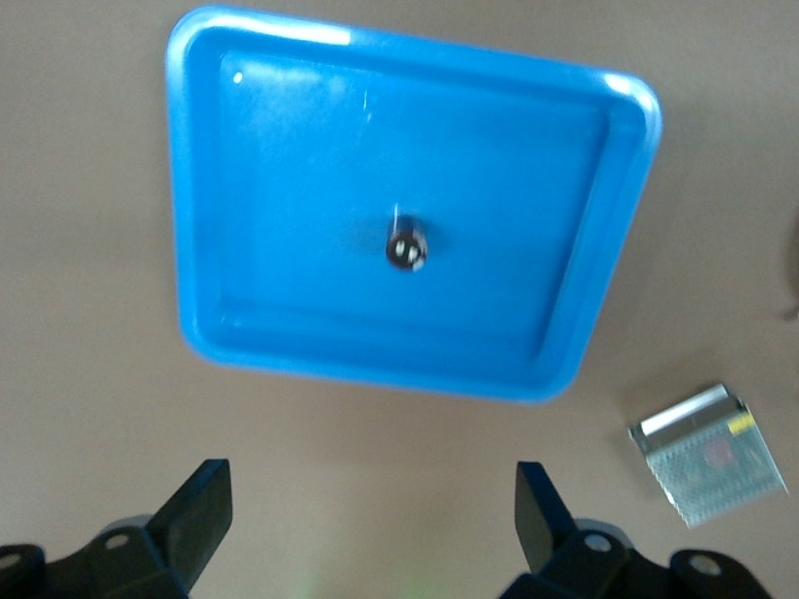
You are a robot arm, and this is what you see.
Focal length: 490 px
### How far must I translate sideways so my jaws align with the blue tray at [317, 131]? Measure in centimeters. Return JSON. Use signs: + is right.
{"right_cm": -5.3}

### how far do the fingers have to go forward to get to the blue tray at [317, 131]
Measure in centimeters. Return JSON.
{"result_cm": 20.6}

